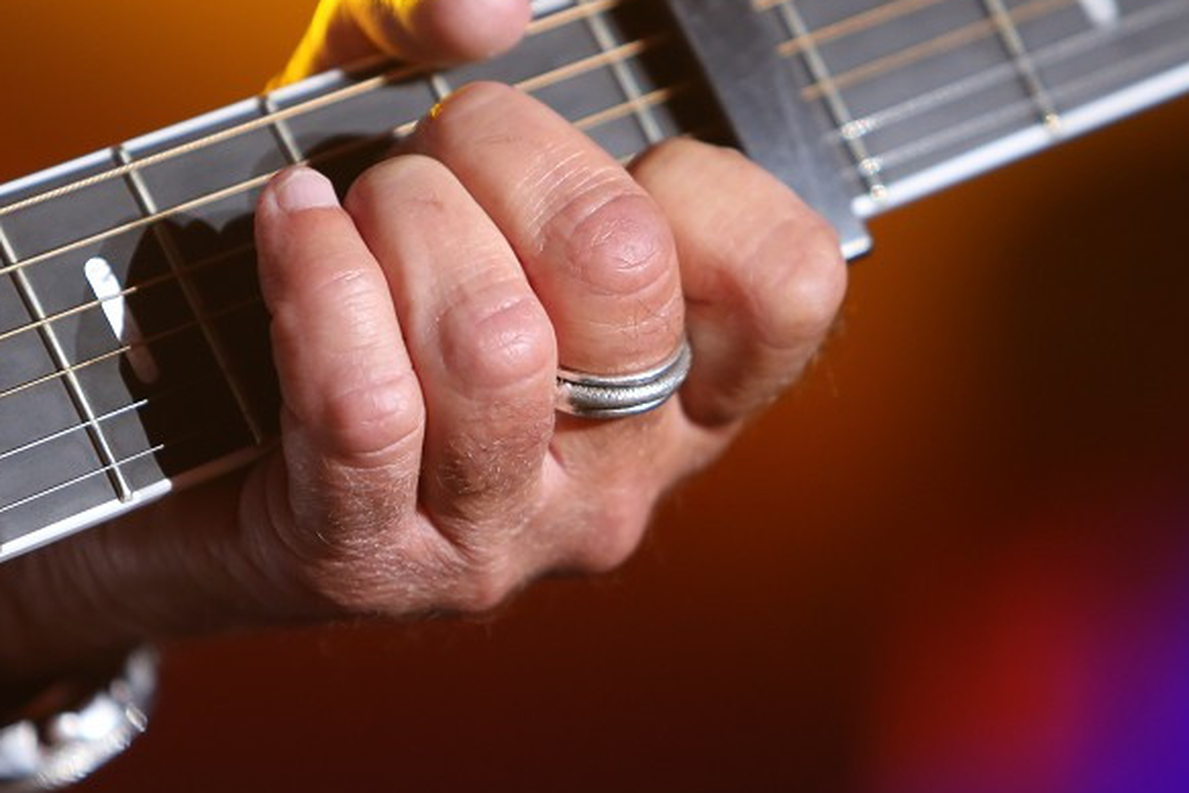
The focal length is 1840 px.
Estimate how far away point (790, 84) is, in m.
0.280
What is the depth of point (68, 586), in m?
0.355
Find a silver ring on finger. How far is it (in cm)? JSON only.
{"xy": [621, 390], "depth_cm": 27.0}
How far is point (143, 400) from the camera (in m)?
0.256
